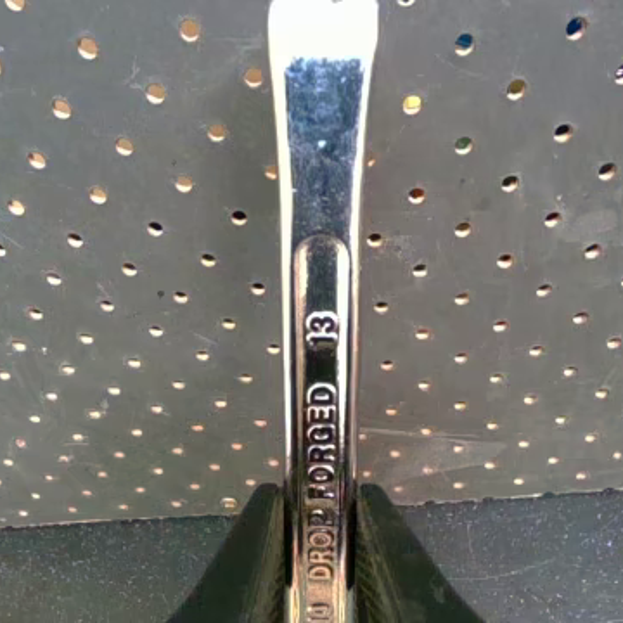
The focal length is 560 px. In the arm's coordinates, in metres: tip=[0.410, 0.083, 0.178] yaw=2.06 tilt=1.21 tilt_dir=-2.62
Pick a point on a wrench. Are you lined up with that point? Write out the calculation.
Wrench: at (317, 260)
Where the gripper would land if it went straight down: (306, 520)
Gap right in the picture ≈ 0.006 m
Gap up in the picture ≈ 0.018 m
Picture right, in the arm's axes = (cos(yaw), sin(yaw)) = (cos(2.06), sin(2.06)) = (-0.470, 0.883)
Picture up, in the arm's axes = (-sin(yaw), cos(yaw)) = (-0.883, -0.470)
Move = gap right · picture right + gap up · picture up = 0.006 · (-0.470, 0.883) + 0.018 · (-0.883, -0.470) = (-0.019, -0.003) m
Goal = tip + move = (0.410, 0.083) + (-0.019, -0.003) = (0.391, 0.080) m
Distance to move = √((-0.019)² + (-0.003)²) = 0.019 m
Lined up (within 0.02 m)? 0.019 < 0.02, so yes
